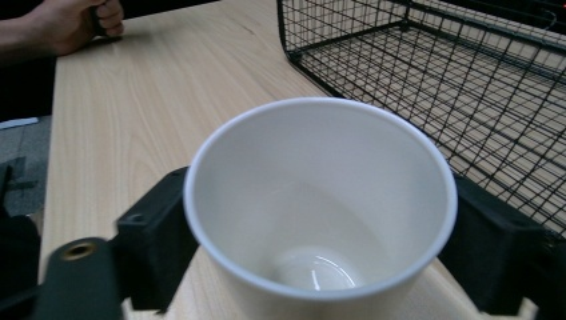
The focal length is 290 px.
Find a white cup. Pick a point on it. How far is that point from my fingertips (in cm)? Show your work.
Where the fingertips would meet: at (305, 176), depth ≈ 11.2 cm
White cup: at (321, 190), depth ≈ 11.3 cm
Forward = object depth - fingertip depth = 11.3 - 11.2 = 0.1 cm
Right of the fingertips ≈ 0.6 cm
Down from the fingertips ≈ 0.5 cm
Total distance = √(forward² + right² + down²) = √(0.1² + 0.6² + 0.5²) = 0.8 cm
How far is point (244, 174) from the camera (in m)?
0.09
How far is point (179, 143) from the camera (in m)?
0.26
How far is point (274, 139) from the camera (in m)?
0.09
